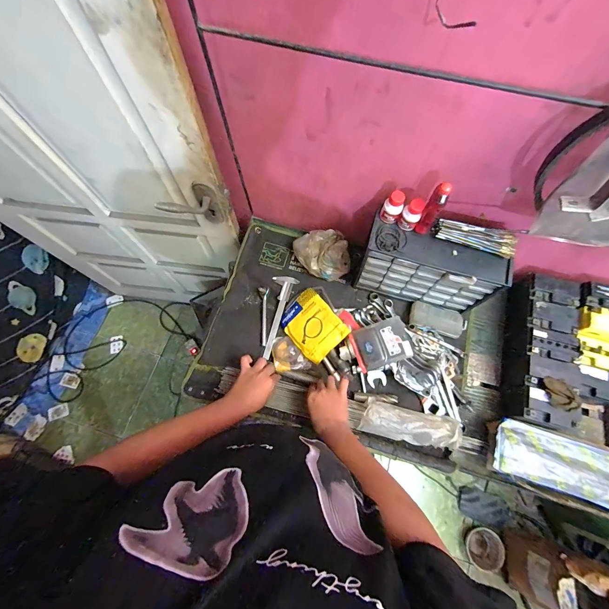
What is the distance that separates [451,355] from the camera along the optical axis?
0.751 meters

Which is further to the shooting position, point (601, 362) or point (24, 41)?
point (601, 362)

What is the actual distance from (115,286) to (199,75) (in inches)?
52.41

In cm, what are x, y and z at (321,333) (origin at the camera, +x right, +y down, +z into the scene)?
(4.3, 7.0, 73.4)

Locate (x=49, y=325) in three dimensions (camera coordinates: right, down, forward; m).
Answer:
(-1.207, 0.098, 1.453)

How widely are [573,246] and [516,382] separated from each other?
0.341 m

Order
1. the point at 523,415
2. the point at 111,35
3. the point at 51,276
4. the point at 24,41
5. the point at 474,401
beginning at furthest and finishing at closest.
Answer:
the point at 51,276 > the point at 474,401 > the point at 523,415 > the point at 24,41 > the point at 111,35

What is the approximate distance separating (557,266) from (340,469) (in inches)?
28.77

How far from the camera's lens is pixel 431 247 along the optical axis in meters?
0.643

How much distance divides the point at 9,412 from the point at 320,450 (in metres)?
1.610

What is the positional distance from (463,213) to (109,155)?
32.69 inches

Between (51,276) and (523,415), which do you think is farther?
(51,276)

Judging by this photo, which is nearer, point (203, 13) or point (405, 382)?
point (203, 13)

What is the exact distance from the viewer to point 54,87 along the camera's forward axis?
55.8cm

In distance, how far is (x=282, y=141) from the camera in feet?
2.109

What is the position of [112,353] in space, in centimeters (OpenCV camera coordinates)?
(-93.6, 24.2, 149.6)

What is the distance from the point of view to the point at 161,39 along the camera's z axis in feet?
1.386

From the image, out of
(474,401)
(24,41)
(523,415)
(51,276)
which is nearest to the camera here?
(24,41)

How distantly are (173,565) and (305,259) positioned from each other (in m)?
0.674

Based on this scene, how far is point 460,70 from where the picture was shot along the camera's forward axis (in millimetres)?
422

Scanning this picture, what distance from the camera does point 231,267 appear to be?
0.823 metres

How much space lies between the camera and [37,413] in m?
1.390

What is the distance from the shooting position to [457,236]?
2.032 feet
